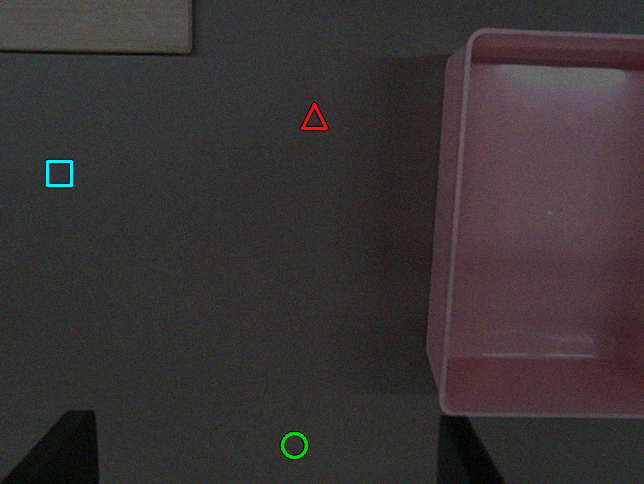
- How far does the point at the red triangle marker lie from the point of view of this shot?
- 53.9 centimetres
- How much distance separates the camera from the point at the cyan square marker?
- 54.1 centimetres
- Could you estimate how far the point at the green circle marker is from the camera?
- 61.6 centimetres
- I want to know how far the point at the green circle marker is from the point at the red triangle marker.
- 33.9 centimetres
